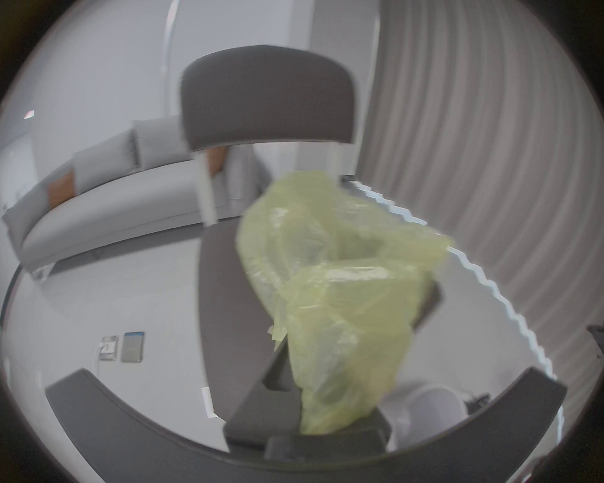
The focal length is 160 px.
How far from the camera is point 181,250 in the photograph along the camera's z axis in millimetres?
857

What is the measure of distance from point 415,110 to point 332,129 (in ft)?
5.038

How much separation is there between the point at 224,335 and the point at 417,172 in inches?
69.62

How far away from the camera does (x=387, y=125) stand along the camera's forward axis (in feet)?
4.541

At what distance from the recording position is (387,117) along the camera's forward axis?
1.348 metres

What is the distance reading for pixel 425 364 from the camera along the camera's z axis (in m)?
0.458

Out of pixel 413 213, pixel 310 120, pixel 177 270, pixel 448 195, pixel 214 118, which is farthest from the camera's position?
pixel 413 213

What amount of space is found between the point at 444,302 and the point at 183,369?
4.045 feet

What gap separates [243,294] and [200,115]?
315 mm

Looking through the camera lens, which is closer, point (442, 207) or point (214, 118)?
point (214, 118)

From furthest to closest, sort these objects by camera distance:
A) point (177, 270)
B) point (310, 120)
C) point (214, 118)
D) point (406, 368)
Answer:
point (177, 270)
point (406, 368)
point (310, 120)
point (214, 118)

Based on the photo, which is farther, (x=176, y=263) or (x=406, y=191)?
(x=406, y=191)

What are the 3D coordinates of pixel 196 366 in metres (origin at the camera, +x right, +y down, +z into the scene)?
(-0.374, 0.438, 0.425)

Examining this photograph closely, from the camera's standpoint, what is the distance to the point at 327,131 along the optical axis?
1.079 ft

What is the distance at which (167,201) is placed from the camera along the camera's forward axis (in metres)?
0.712

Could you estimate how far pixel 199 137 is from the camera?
23.9cm

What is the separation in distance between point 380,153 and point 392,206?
2.072 feet

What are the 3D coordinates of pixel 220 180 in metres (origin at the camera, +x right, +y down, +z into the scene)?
(-0.437, -0.332, 0.778)

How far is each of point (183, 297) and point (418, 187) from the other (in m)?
1.918

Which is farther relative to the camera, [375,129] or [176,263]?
[375,129]

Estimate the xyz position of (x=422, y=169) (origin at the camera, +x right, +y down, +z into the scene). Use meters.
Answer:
(1.096, -0.672, 1.210)

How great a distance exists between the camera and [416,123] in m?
1.087

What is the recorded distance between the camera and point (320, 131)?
324 mm
